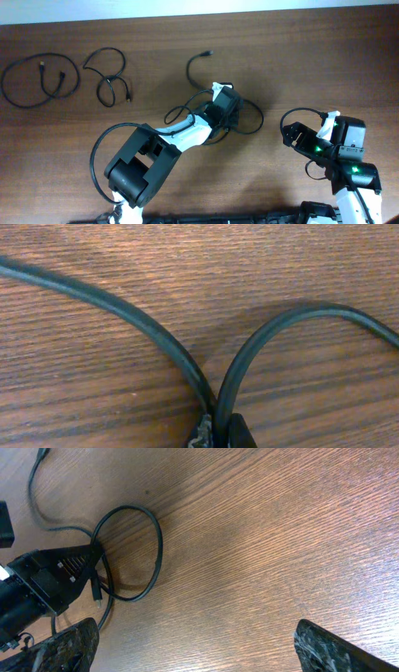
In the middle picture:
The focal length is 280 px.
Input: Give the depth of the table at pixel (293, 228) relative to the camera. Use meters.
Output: 0.121 meters
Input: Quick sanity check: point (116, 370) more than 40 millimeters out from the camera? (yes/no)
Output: yes
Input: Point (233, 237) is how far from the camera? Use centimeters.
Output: 11.5 centimeters
